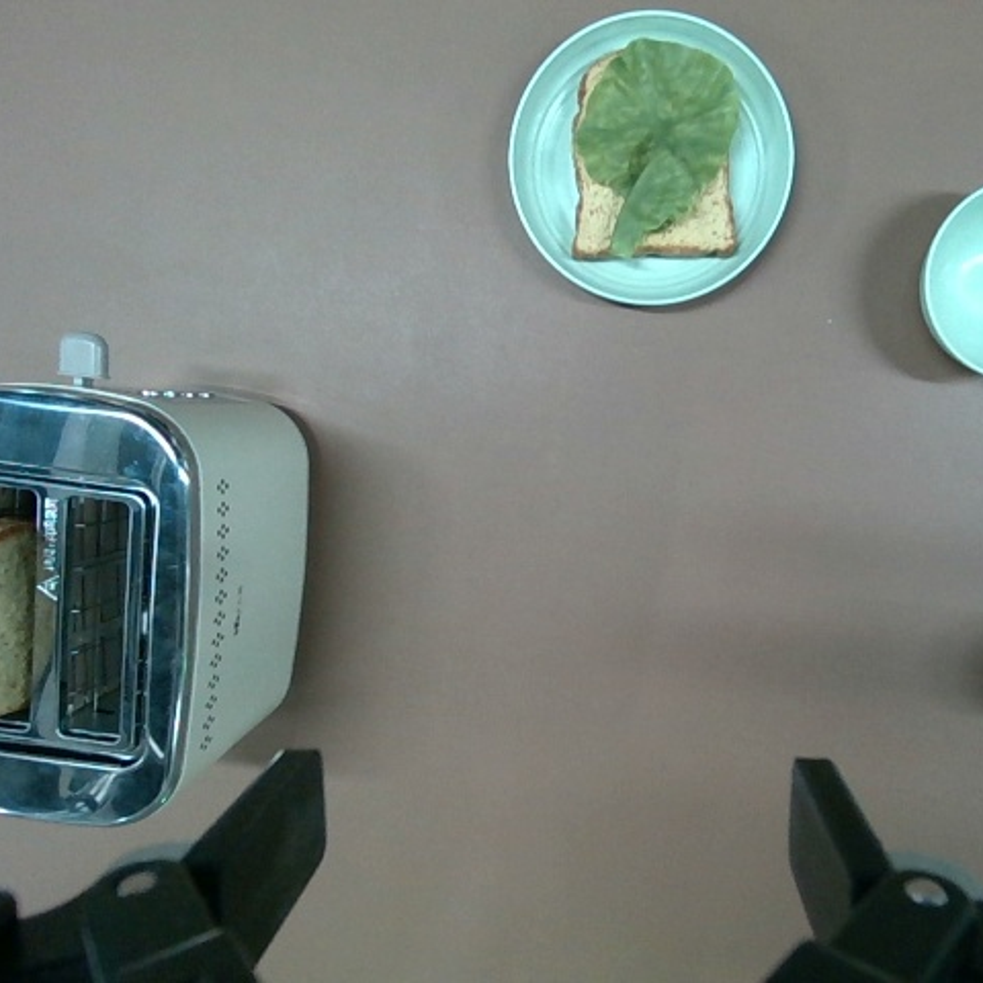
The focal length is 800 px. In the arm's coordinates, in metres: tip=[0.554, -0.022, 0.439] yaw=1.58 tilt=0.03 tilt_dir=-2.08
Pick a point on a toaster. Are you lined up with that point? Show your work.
Toaster: pixel (162, 496)
Spot straight below the gripper: (609, 537)
Offset right in the image ≈ -0.241 m
Offset up in the image ≈ 0.049 m
Image right, in the arm's axes = (cos(yaw), sin(yaw)) = (cos(1.58), sin(1.58)) = (-0.009, 1.000)
Image up, in the arm's axes = (-sin(yaw), cos(yaw)) = (-1.000, -0.009)
Move = offset right × image right + offset up × image up = -0.241 × (-0.009, 1.000) + 0.049 × (-1.000, -0.009) = (-0.047, -0.241) m
Target = tip + move = (0.554, -0.022) + (-0.047, -0.241) = (0.507, -0.263) m
Distance to move = √((-0.047)² + (-0.241)²) = 0.246 m
Lined up (within 0.02 m)? 0.246 ≥ 0.02, so no
